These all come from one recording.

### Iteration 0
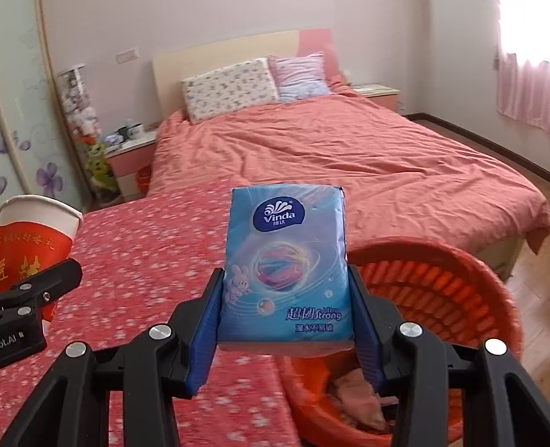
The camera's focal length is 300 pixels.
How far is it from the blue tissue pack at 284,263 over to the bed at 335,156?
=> approximately 1.18 m
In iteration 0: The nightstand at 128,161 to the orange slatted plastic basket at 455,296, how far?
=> approximately 2.11 m

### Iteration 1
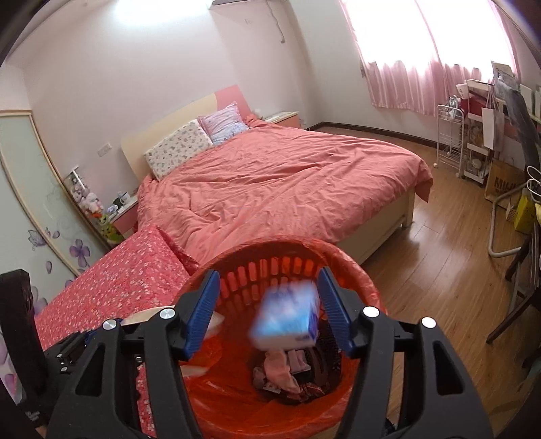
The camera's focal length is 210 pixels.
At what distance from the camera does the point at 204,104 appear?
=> approximately 1.94 m
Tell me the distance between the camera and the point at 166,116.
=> approximately 1.81 m
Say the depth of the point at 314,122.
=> approximately 2.78 m
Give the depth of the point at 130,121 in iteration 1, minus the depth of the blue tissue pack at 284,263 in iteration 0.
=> 1.57 m
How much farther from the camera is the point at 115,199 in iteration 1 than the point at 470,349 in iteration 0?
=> 1.82 m
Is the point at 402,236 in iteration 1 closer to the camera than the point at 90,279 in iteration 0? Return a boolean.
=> false
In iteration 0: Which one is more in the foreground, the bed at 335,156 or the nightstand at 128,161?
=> the bed
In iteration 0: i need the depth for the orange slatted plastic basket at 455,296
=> approximately 0.34 m
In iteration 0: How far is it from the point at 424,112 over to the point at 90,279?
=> approximately 3.26 m
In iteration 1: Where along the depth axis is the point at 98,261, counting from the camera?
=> approximately 0.45 m
